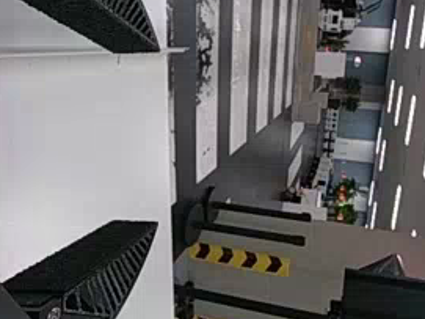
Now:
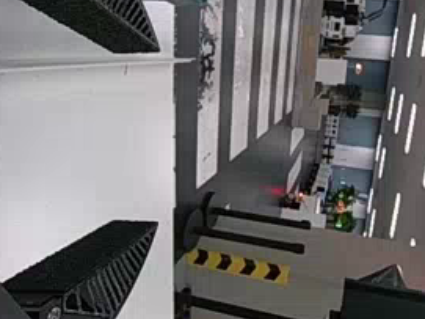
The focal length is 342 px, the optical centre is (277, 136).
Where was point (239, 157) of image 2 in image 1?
[239, 152]
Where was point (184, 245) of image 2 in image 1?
[185, 240]
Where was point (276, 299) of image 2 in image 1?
[278, 290]
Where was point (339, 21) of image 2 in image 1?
[337, 14]
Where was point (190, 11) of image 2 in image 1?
[184, 4]
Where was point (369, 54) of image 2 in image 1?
[368, 47]
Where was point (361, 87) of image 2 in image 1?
[360, 80]
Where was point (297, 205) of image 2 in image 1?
[298, 198]
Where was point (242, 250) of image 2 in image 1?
[243, 244]
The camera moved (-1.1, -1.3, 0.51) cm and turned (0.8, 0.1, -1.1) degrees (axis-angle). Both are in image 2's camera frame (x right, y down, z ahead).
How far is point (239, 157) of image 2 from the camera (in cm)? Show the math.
Same point in image 1: (239, 152)
Lens distortion: small
Without the rotation = (239, 152) rotated by (-0.8, -0.1, 1.1) degrees = (238, 156)
Shift in x = 238 - 239 = -1 px, too small to triangulate
Depth ~ 363.2 cm
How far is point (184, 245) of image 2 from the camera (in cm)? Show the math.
Same point in image 1: (185, 240)
Lens distortion: small
Without the rotation = (185, 240) rotated by (-0.8, -0.1, 1.1) degrees = (182, 243)
Shift in x = 182 - 184 = -2 px, too small to triangulate
Depth ~ 249.8 cm
